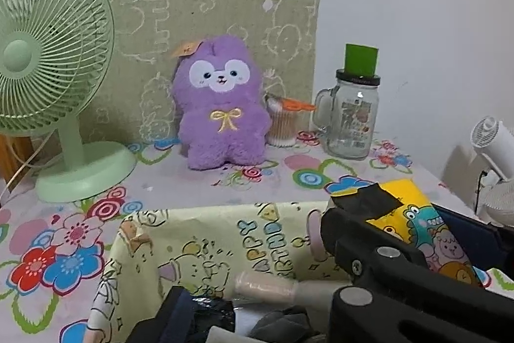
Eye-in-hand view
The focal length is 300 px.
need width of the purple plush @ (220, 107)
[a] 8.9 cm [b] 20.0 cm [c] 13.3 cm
[c] 13.3 cm
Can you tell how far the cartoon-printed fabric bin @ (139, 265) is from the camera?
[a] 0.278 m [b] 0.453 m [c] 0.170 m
[c] 0.170 m
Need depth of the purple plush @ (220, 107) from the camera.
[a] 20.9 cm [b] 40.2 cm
[b] 40.2 cm
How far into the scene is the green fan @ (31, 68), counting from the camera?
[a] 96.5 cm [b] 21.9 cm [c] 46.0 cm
[b] 21.9 cm
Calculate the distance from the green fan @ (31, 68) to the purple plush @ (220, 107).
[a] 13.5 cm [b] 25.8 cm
[b] 25.8 cm
